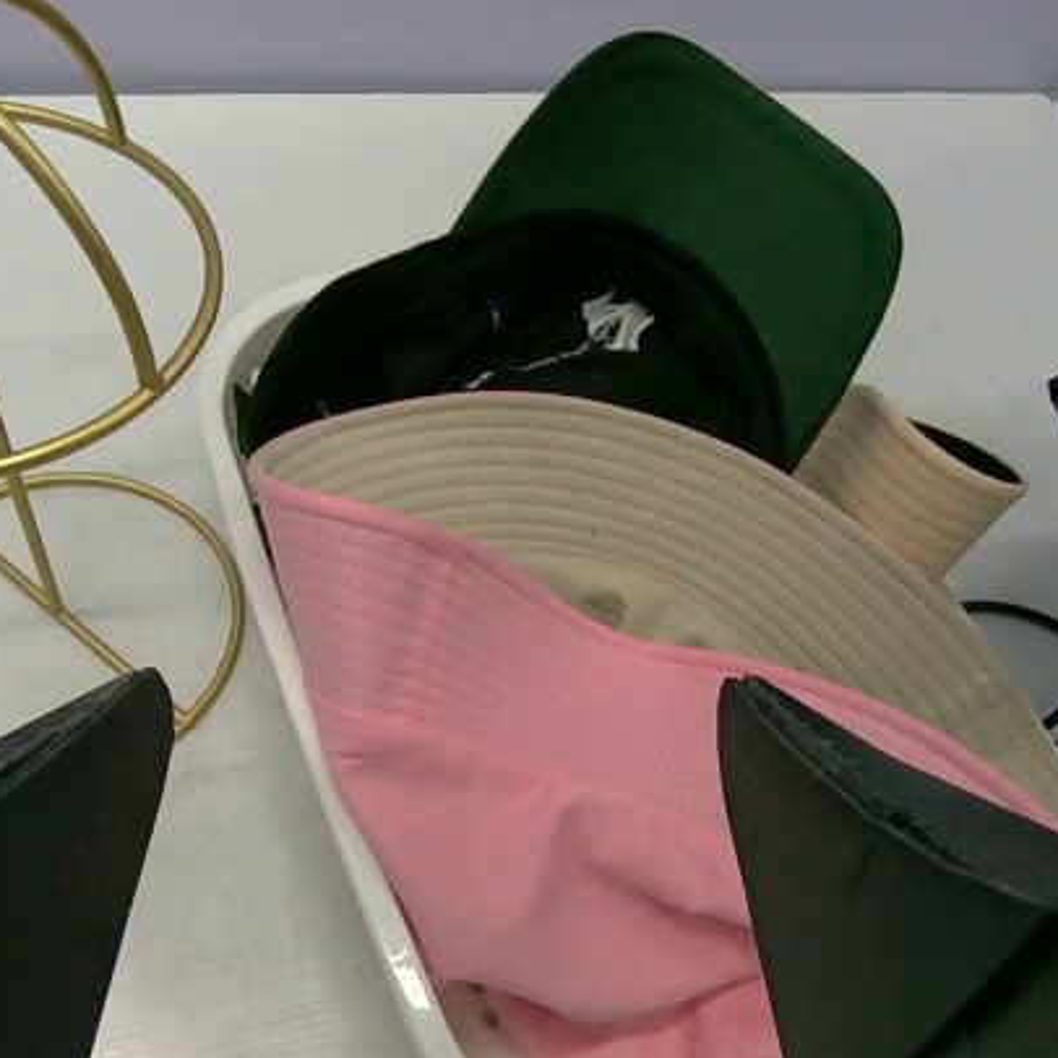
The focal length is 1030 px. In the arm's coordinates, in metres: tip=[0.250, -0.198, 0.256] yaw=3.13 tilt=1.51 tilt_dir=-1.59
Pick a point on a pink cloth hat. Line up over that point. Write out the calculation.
Pink cloth hat: pixel (519, 746)
Where the gripper would land: (340, 1036)
Offset right in the image ~ 0.042 m
Offset up in the image ~ 0.067 m
Image right, in the arm's axes = (cos(yaw), sin(yaw)) = (cos(3.13), sin(3.13)) = (-1.000, 0.012)
Image up, in the arm's axes = (-sin(yaw), cos(yaw)) = (-0.012, -1.000)
Move = offset right * image right + offset up * image up = 0.042 * (-1.000, 0.012) + 0.067 * (-0.012, -1.000) = (-0.043, -0.066) m
Target = tip + move = (0.250, -0.198) + (-0.043, -0.066) = (0.207, -0.264) m
Length of the move = sqrt((-0.043)**2 + (-0.066)**2) = 0.079 m
Lined up before moving (within 0.02 m)? 0.079 >= 0.02, so no
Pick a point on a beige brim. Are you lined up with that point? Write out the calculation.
Beige brim: pixel (663, 530)
Where the gripper would land: (340, 1036)
Offset right in the image ~ 0.093 m
Offset up in the image ~ 0.153 m
Image right, in the arm's axes = (cos(yaw), sin(yaw)) = (cos(3.13), sin(3.13)) = (-1.000, 0.012)
Image up, in the arm's axes = (-sin(yaw), cos(yaw)) = (-0.012, -1.000)
Move = offset right * image right + offset up * image up = 0.093 * (-1.000, 0.012) + 0.153 * (-0.012, -1.000) = (-0.095, -0.152) m
Target = tip + move = (0.250, -0.198) + (-0.095, -0.152) = (0.155, -0.350) m
Length of the move = sqrt((-0.095)**2 + (-0.152)**2) = 0.179 m
Lined up (within 0.02 m)? 0.179 >= 0.02, so no
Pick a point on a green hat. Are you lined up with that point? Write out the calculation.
Green hat: pixel (652, 134)
Where the gripper would land: (340, 1036)
Offset right in the image ~ 0.083 m
Offset up in the image ~ 0.305 m
Image right, in the arm's axes = (cos(yaw), sin(yaw)) = (cos(3.13), sin(3.13)) = (-1.000, 0.012)
Image up, in the arm's axes = (-sin(yaw), cos(yaw)) = (-0.012, -1.000)
Move = offset right * image right + offset up * image up = 0.083 * (-1.000, 0.012) + 0.305 * (-0.012, -1.000) = (-0.087, -0.304) m
Target = tip + move = (0.250, -0.198) + (-0.087, -0.304) = (0.163, -0.502) m
Length of the move = sqrt((-0.087)**2 + (-0.304)**2) = 0.316 m
Lined up (within 0.02 m)? 0.316 >= 0.02, so no
